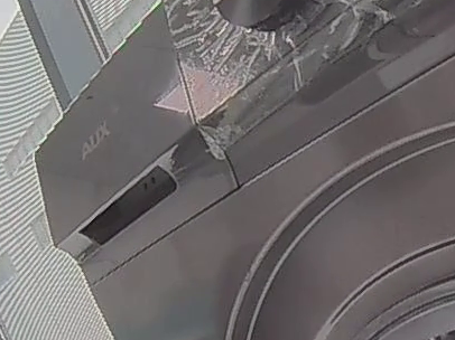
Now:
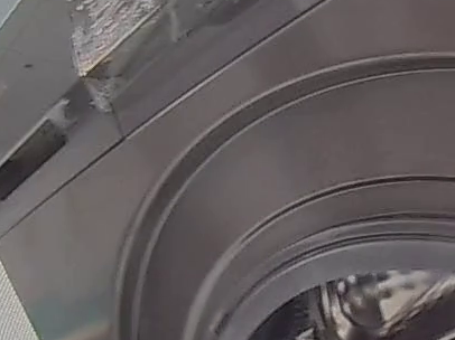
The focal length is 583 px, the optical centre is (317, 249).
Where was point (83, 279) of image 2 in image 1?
[190, 322]
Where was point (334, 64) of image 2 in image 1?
out of view
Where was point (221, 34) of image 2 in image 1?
[348, 83]
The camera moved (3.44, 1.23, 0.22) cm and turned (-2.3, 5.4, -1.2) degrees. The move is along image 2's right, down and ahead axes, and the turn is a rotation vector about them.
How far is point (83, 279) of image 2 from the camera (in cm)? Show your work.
Match in image 1: (190, 322)
Lens distortion: too large to triangulate
Depth: about 37.2 cm
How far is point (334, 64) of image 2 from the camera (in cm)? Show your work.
Match in image 1: out of view, so can't triangulate
Depth: about 23.1 cm
